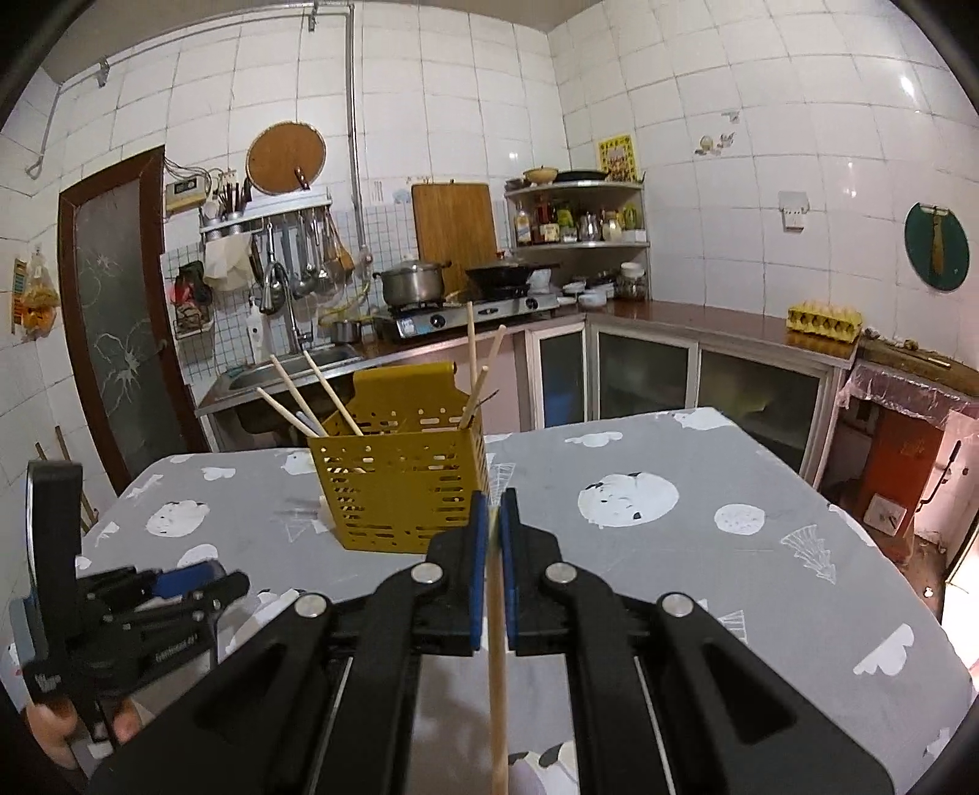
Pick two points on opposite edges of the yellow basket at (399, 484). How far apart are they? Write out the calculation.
Actual size ≈ 18.4 cm
Edges: (388, 366), (407, 552)
Apparent size = √((407 − 388)² + (552 − 366)²) = 187 px
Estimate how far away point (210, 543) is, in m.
0.34
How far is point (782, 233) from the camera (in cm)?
112.6
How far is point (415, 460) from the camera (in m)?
0.31
